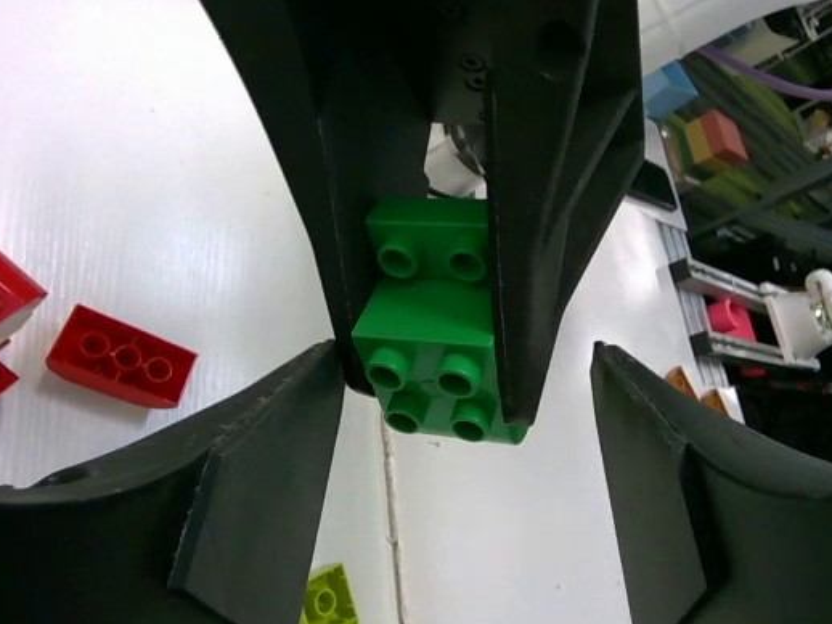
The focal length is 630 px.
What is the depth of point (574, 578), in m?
0.509
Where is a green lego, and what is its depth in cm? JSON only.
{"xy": [421, 335], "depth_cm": 13.1}
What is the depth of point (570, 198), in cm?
13.2
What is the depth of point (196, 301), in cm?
37.4
